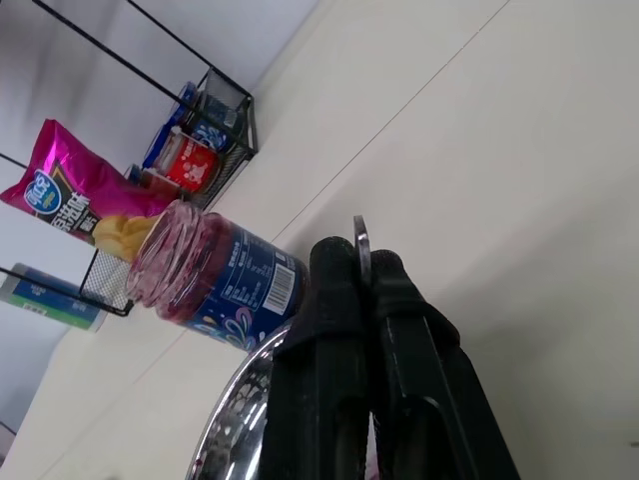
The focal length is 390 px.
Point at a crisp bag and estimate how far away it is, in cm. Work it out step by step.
Position in the image: (70, 187)
Edge pixels: (65, 230), (106, 162)
Size in the image = sqrt((106 - 65)^2 + (230 - 162)^2) = 79 px
True size ≈ 10.0 cm
Distance = focal length * true size / size in the image = 390 * 10.0 / 79 = 49.4 cm
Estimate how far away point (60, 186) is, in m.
0.463
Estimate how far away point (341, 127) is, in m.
0.294
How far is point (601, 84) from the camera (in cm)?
14.0
